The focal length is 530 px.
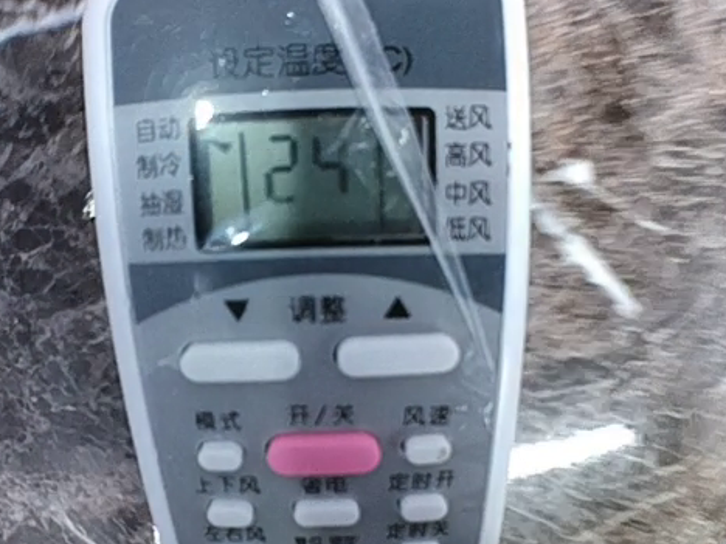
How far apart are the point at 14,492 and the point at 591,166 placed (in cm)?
16.7

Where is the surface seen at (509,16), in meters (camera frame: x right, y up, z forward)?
(0.018, 0.030, 0.057)

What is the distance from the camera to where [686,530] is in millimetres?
151

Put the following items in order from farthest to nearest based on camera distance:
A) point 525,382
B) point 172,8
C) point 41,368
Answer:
1. point 525,382
2. point 41,368
3. point 172,8

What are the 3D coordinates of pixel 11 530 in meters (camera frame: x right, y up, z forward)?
(-0.092, -0.068, 0.107)

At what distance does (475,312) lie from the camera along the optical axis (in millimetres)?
63

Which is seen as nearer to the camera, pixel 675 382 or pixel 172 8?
pixel 172 8

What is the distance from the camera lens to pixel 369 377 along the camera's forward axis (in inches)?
2.51

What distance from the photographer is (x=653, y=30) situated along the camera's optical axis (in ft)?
0.401

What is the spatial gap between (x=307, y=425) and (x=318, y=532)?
1.8cm

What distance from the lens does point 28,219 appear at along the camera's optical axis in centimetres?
10.0

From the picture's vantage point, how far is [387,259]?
0.201ft

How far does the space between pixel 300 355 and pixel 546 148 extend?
0.284ft

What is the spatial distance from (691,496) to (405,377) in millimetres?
151

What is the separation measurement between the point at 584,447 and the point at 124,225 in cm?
12.9

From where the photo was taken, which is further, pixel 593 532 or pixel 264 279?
pixel 593 532

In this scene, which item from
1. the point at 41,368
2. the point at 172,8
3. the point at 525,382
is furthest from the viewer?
the point at 525,382

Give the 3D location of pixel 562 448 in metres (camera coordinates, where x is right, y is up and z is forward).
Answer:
(0.055, -0.047, 0.133)

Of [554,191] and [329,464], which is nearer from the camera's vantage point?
[329,464]

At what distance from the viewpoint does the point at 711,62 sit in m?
0.127

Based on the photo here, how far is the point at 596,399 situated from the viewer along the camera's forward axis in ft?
0.434

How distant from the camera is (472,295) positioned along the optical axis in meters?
0.063

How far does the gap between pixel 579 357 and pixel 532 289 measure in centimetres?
2.4
